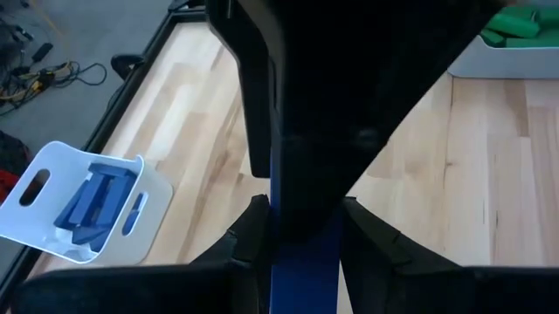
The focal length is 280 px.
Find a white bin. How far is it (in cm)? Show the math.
Location: (28, 228)
Edges: (20, 178), (158, 227)
Size in the image = √((158 − 20)² + (227 − 178)²) = 146 px
Physical size ≈ 20.8 cm
Depth = focal length × physical size / size in the image = 280 × 20.8 / 146 = 39.9 cm
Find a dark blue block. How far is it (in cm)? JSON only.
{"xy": [84, 234], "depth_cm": 39.7}
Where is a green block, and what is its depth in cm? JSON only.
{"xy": [519, 27], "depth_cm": 37.0}
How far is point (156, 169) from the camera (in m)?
0.446
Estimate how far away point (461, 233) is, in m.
0.304
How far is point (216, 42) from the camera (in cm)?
55.7
